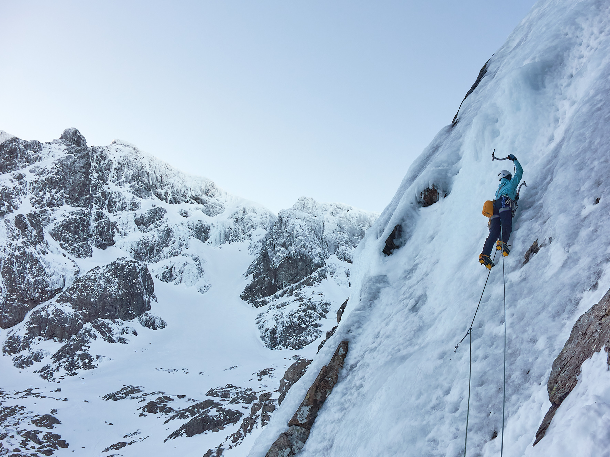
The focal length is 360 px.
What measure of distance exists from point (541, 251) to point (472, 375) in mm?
2304

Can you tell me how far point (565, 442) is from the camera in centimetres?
293

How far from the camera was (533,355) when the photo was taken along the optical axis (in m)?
4.74

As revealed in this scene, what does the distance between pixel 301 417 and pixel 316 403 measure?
514 millimetres

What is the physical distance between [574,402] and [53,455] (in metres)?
53.0

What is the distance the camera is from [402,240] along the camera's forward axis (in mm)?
11674

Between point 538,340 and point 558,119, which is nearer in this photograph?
point 538,340

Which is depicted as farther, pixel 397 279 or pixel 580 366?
pixel 397 279

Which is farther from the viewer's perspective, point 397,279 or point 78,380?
point 78,380

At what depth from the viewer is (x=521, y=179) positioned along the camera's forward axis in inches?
289

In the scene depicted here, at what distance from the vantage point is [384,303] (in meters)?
10.2

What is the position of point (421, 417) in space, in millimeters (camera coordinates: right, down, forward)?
(1916, 3104, 5927)

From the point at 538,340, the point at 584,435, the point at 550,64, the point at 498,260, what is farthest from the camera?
the point at 550,64

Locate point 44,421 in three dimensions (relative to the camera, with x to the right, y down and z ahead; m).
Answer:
(-32.26, 23.99, 46.31)

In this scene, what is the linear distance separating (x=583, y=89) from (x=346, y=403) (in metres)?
8.53

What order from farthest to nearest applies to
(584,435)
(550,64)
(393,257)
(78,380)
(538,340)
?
(78,380), (393,257), (550,64), (538,340), (584,435)

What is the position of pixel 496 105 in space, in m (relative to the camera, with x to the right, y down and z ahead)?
(5.13, -3.30, 9.58)

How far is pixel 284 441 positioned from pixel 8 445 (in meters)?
47.9

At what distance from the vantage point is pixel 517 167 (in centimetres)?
704

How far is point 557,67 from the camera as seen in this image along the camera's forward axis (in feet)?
27.7

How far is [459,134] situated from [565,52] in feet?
13.4

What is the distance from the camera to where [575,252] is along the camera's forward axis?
515 centimetres

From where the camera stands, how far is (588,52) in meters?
8.02
